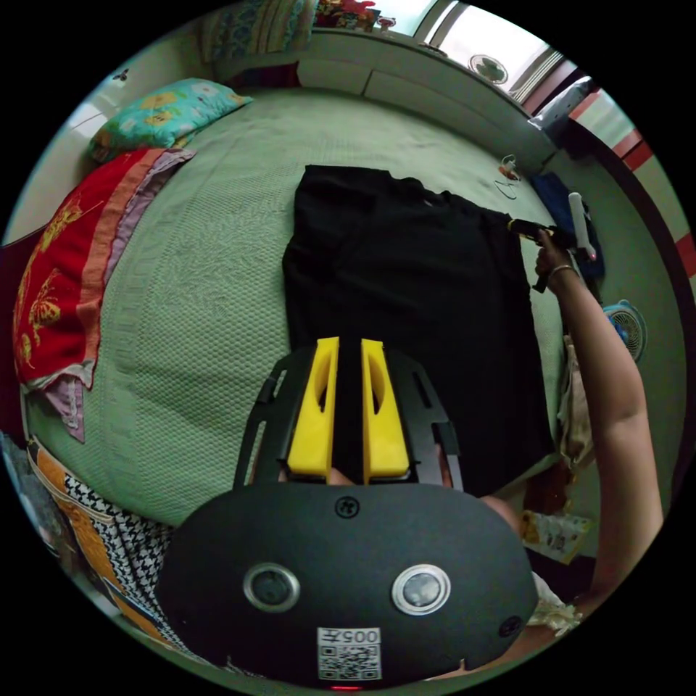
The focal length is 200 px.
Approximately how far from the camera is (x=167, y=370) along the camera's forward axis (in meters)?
0.239

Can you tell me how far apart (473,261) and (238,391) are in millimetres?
525

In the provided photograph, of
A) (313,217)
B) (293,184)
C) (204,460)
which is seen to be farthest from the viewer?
(293,184)

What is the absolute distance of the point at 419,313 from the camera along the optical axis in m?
0.327

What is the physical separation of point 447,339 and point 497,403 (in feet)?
0.597

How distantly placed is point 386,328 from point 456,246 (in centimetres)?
27.3

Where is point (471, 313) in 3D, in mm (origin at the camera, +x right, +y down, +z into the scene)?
(243, -79, 357)

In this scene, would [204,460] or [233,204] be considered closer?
[204,460]

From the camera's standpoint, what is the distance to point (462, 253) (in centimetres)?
37.6

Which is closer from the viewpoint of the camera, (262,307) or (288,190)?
(262,307)

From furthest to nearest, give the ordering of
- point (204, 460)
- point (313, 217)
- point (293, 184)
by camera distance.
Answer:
point (293, 184) → point (313, 217) → point (204, 460)

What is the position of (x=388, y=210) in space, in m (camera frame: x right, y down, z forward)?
(0.080, -0.287, 0.347)

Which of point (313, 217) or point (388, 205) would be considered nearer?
point (313, 217)

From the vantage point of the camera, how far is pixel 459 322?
0.346m

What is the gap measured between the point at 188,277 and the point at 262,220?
0.172m

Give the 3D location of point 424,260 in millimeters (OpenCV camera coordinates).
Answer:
(143, -176, 348)

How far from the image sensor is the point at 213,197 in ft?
1.005

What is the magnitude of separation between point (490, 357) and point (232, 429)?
1.562 ft

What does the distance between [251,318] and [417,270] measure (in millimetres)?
293

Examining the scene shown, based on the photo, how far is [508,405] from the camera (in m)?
0.348

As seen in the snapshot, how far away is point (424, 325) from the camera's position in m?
0.327

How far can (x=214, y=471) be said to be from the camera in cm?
23.9

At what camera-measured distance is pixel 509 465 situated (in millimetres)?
337
